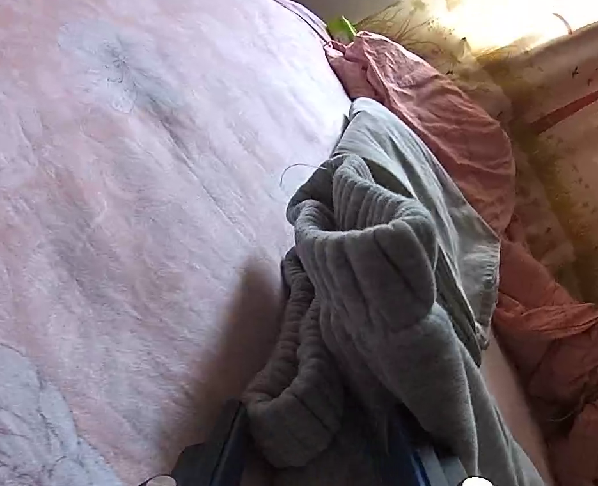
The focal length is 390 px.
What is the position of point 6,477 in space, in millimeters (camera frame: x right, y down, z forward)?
(-67, 48, 57)

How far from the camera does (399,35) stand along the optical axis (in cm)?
107.3

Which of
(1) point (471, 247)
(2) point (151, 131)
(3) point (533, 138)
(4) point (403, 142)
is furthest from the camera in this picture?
(3) point (533, 138)

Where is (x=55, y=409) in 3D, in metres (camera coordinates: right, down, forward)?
(-0.062, 0.038, 0.077)

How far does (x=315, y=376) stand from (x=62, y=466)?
7.9cm

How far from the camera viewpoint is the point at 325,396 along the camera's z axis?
0.115 meters

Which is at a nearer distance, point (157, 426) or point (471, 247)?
point (157, 426)

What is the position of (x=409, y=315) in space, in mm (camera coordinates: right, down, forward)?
(27, 17, 91)

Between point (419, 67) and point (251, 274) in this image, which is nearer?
point (251, 274)

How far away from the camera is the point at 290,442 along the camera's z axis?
112 millimetres

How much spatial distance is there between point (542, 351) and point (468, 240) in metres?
0.495

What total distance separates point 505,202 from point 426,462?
0.947 m

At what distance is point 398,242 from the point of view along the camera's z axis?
9.1 centimetres

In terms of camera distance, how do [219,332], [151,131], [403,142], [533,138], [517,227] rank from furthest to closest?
[533,138] → [517,227] → [403,142] → [151,131] → [219,332]

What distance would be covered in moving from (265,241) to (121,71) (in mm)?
118

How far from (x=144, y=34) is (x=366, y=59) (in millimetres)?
606

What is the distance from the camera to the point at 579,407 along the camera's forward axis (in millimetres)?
793

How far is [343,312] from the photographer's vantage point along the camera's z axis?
0.106 m

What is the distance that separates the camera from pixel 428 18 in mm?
1033

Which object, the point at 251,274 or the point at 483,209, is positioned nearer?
the point at 251,274

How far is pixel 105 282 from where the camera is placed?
11.1 centimetres

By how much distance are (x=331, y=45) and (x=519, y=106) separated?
68.2 cm

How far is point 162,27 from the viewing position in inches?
9.17
